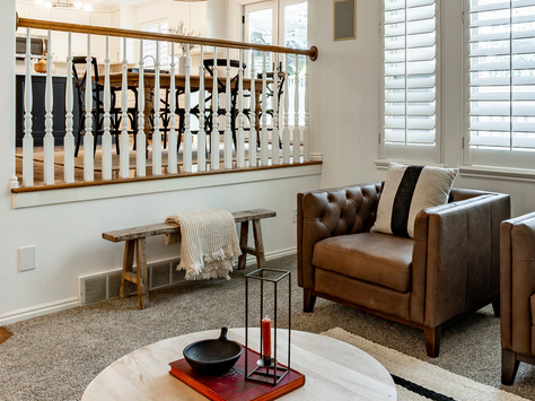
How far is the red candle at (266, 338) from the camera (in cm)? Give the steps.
Opposite edges: (266, 317), (265, 359)
True span ≈ 12.7 cm
Span in pixels = √((266 − 265)² + (359 − 317)²) = 42 px
Focal length ≈ 550 px
Depth = focal length × true span ÷ span in pixels = 550 × 12.7 ÷ 42 = 166.3 cm
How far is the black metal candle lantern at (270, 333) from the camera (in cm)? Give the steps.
Opposite edges: (269, 267), (267, 383)
True span ≈ 34.6 cm
Span in pixels = √((269 − 267)² + (383 − 267)²) = 116 px
Depth = focal length × true span ÷ span in pixels = 550 × 34.6 ÷ 116 = 164.1 cm
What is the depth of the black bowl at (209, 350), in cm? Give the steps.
Opposite edges: (191, 368), (239, 344)
True span ≈ 16.3 cm
Span in pixels = √((239 − 191)² + (368 − 344)²) = 54 px
Depth = focal length × true span ÷ span in pixels = 550 × 16.3 ÷ 54 = 166.0 cm
